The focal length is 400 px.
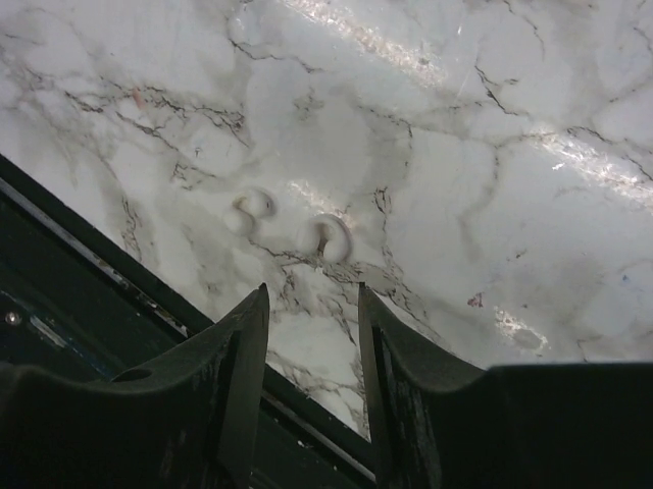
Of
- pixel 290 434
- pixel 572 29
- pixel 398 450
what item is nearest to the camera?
pixel 398 450

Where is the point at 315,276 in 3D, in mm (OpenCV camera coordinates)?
(-7, 17, 223)

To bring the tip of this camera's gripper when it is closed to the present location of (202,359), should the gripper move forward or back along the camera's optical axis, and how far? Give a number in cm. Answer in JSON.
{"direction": "back", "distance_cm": 6.4}

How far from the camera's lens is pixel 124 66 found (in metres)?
0.23

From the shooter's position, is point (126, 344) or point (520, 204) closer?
point (520, 204)

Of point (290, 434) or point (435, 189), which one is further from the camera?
point (290, 434)

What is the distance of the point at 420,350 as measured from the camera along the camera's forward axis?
88 millimetres

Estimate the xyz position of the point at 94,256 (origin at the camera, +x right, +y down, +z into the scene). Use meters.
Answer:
(-0.162, 0.007, 0.273)

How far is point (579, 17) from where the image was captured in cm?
16.3

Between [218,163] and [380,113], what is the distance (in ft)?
0.31

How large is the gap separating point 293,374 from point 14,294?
22.6 centimetres

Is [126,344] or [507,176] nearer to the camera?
[507,176]

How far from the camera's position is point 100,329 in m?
0.28

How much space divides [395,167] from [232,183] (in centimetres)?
9.2

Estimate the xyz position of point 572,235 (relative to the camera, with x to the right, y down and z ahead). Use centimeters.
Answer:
(11.1, -0.5, 18.0)

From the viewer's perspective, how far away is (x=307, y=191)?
21.4cm

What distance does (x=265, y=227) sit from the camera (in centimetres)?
22.6

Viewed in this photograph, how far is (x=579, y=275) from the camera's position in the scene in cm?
18.3

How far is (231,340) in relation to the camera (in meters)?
0.10

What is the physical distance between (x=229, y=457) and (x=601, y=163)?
18.3cm

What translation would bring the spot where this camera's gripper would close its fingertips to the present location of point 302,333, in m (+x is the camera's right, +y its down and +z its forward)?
(-0.009, 0.031, 0.084)

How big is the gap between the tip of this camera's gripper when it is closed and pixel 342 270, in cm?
7.0

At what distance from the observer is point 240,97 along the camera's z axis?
214 mm

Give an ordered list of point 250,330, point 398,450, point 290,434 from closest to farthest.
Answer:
point 398,450 → point 250,330 → point 290,434

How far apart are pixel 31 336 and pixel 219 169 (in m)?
0.21

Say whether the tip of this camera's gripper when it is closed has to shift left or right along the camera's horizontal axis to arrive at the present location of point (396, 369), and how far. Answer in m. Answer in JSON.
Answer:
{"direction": "right", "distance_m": 0.019}

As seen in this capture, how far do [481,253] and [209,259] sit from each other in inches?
6.03
